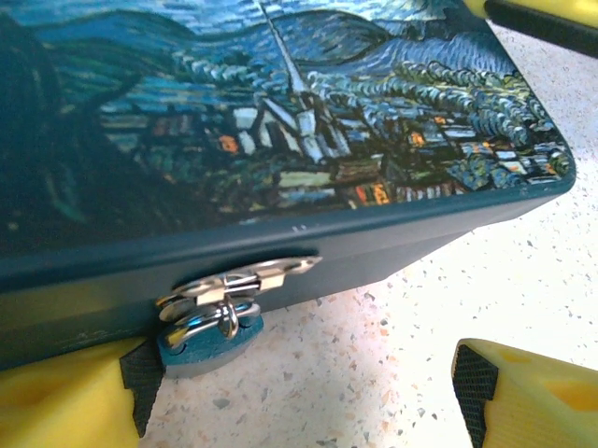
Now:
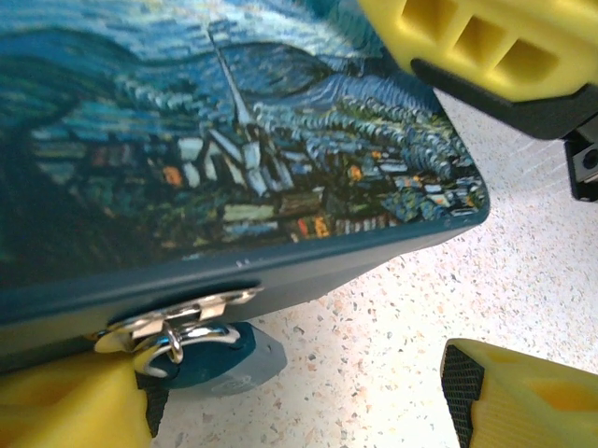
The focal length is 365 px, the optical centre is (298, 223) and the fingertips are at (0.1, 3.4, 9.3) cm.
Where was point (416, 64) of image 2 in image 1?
[490, 5]
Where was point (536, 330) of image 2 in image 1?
out of view
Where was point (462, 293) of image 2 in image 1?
[539, 260]
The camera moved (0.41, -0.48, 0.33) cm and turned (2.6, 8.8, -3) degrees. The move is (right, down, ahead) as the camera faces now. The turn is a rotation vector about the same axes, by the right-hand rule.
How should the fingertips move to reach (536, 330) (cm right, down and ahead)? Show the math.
In image 1: out of view, so can't triangulate
Depth ≈ 22.4 cm
Right of the camera ≈ 14.8 cm
Down from the camera ≈ 6.7 cm
Offset = (right, down, depth) - fingertips = (14.8, 6.7, 22.4) - (0.1, 3.4, 9.3) = (14.7, 3.3, 13.1) cm
Would the fingertips close on that exact spot? no
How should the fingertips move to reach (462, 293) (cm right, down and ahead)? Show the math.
In image 1: (539, 260)
Lens distortion: small
With the camera's turn undone = (539, 260) rotated by (-2.6, -8.8, 3) degrees = (464, 283)
Shift in y = 283 - 293 = -10 px
Pixels from centre = 283 - 223 = 60 px
Depth = (focal length * move down - pixels from centre * move ahead) / shift = (365 * (-0.48) - 60 * 0.33) / (-10) = (-175.2 - 19.8) / (-10) = -195 / (-10) = 19.5 cm
Right of the camera = (x - centre x) * depth / focal length = (462 - 298) * 19.5 / 365 = 8.8 cm
Down from the camera = (y - centre y) * depth / focal length = (293 - 223) * 19.5 / 365 = 3.7 cm
Offset = (right, down, depth) - fingertips = (8.8, 3.7, 19.5) - (0.1, 3.4, 9.3) = (8.7, 0.3, 10.2) cm
Would the fingertips close on that exact spot? no
